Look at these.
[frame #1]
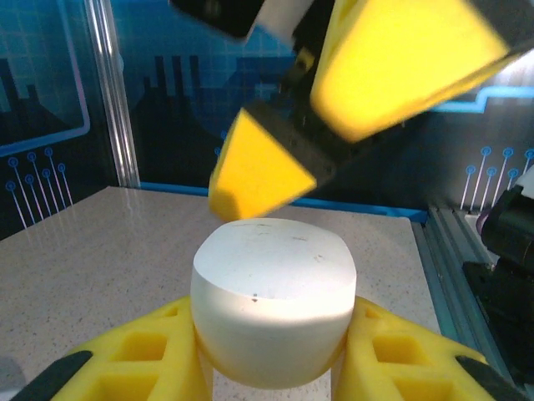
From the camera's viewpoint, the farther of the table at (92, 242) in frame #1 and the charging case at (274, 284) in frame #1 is the table.
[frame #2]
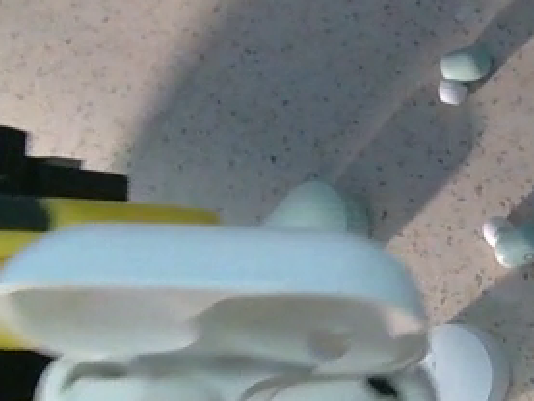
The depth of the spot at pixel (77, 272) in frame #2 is 10 centimetres.
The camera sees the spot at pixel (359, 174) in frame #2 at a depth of 35 centimetres.
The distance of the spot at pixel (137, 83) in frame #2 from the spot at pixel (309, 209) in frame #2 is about 17 centimetres.
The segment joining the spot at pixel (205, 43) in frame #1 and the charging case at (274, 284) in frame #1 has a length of 72 centimetres.
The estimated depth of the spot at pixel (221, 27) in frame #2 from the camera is 42 centimetres.
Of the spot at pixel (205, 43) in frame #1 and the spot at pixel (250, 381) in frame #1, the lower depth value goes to the spot at pixel (250, 381) in frame #1.
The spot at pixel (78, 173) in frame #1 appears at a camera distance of 72 centimetres.
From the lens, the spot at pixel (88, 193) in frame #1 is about 75 centimetres away.
